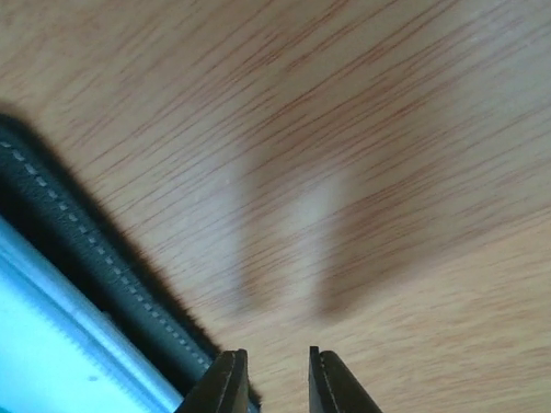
What depth does the camera see the spot at column 294, row 158 at (mm)?
=> About 74 millimetres
Camera distance of the spot at column 444, row 155 (mm)?
=> About 71 millimetres
Is the separation between the spot at column 401, row 234 and the camera under 60 millimetres? Answer yes or no.
=> No
So how far away from us is the spot at column 182, row 236 in this picture (mm)?
=> About 88 millimetres
Please estimate how far the spot at column 401, row 234 lies from the spot at column 444, row 155. Use mm.
=> About 18 millimetres
Give me the difference in range between the spot at column 114, row 359 and the spot at column 509, row 89, the first being farther. Use mm.
=> About 35 millimetres
How far back from the lens is the spot at column 216, row 181 (mm)?
=> About 78 millimetres
